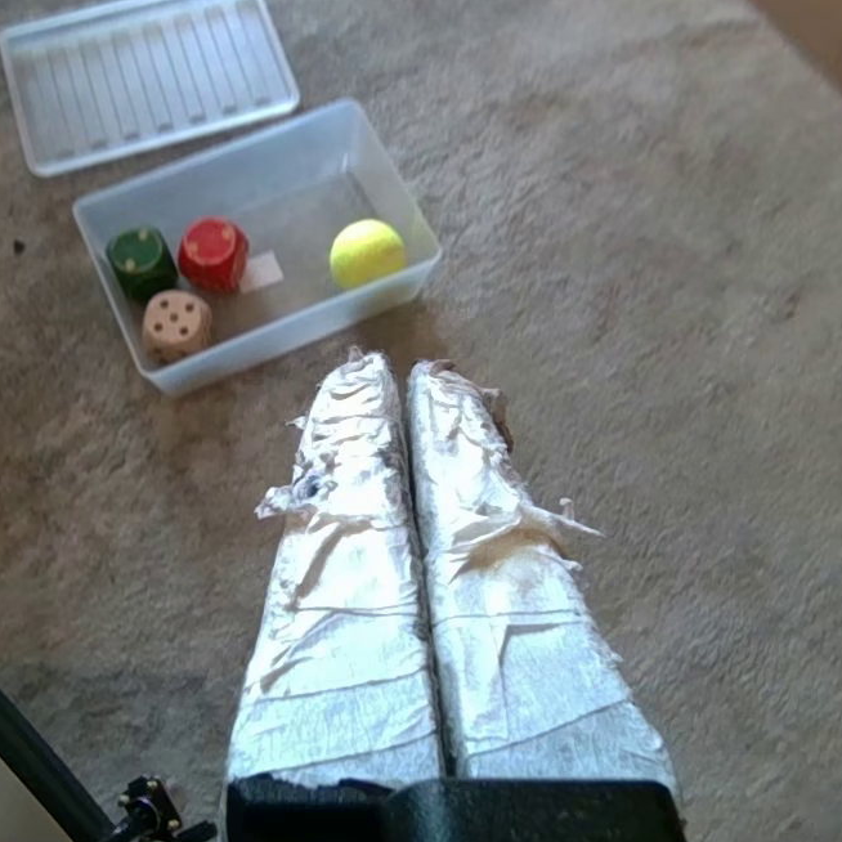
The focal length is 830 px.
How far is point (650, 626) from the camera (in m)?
0.667
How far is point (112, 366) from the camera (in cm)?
73.6
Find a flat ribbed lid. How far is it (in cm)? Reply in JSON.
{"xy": [146, 72], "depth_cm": 83.5}
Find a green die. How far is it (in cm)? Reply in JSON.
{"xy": [138, 260], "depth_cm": 70.5}
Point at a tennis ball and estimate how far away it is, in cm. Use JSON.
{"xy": [368, 254], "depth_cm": 70.8}
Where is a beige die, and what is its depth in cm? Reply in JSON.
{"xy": [177, 326], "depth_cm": 68.9}
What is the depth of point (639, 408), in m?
0.725
